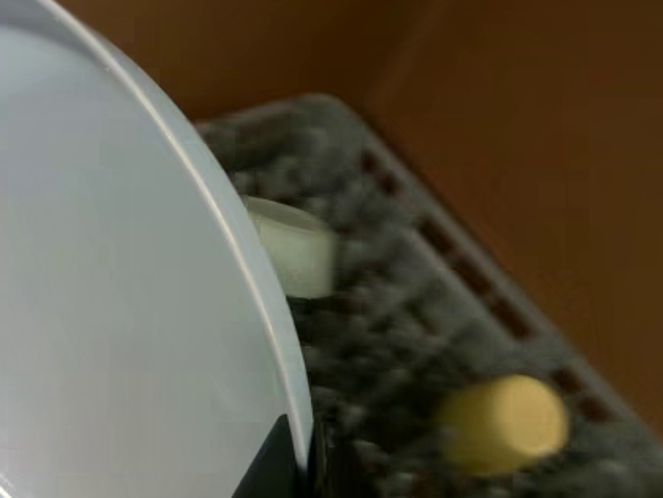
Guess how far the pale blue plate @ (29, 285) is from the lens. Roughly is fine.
Estimated at 5 inches.
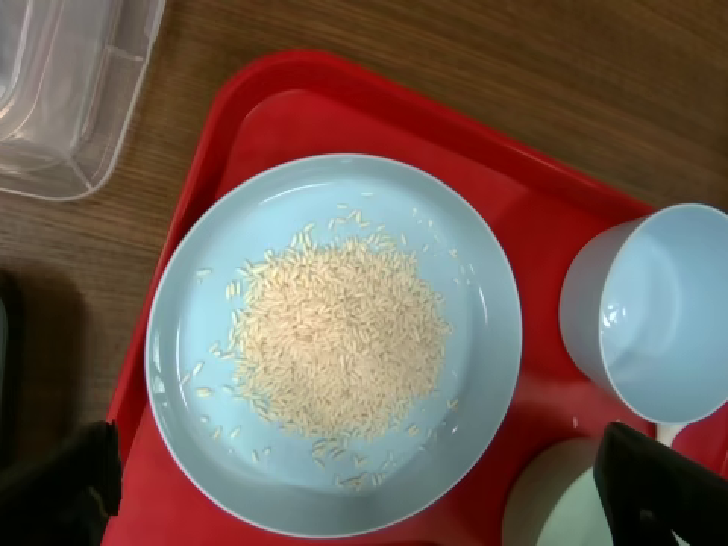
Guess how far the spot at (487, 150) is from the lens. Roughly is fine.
Estimated at 10 inches.
